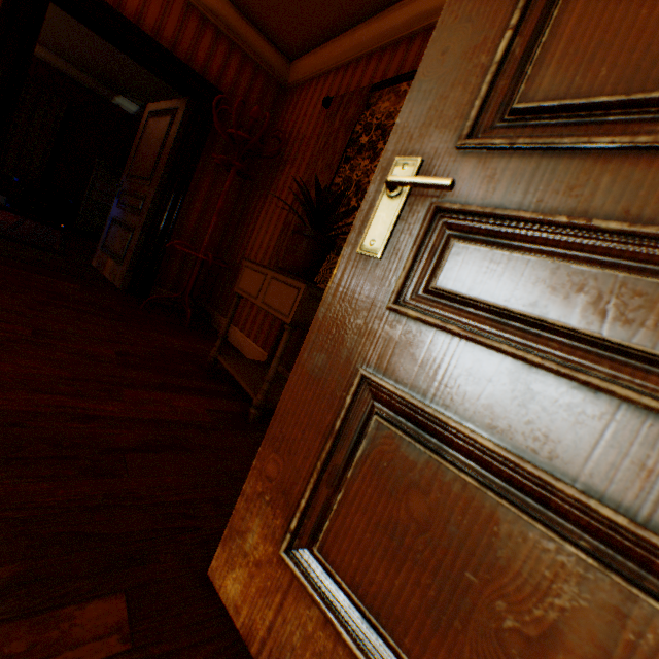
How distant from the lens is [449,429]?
59 cm

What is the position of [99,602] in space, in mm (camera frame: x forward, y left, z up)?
(744, 519, -617)

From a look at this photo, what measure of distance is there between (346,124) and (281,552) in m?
2.96

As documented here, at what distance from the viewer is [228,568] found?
2.86ft

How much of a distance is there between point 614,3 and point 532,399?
0.68 m

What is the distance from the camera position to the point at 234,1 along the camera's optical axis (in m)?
3.31

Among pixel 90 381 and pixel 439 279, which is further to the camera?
pixel 90 381

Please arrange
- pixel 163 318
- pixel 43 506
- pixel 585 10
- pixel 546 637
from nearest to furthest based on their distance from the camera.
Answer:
pixel 546 637, pixel 585 10, pixel 43 506, pixel 163 318

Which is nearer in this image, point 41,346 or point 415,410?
point 415,410

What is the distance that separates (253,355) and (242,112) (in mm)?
2875

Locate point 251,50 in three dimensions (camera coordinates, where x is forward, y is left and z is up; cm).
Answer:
(365, 86, 308)

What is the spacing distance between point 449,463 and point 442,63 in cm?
87

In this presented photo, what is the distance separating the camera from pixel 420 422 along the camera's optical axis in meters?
0.63

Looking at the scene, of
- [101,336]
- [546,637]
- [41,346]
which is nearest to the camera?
[546,637]

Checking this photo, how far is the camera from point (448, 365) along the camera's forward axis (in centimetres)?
62

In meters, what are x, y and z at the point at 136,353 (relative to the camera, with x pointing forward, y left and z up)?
(2.19, 1.28, -0.16)

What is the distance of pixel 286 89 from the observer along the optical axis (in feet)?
13.1

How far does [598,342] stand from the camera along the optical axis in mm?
492

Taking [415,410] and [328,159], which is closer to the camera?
[415,410]

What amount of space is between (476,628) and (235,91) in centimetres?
468

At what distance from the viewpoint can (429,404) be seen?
0.62 metres

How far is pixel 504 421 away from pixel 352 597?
0.45 m

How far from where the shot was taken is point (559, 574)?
1.51 ft
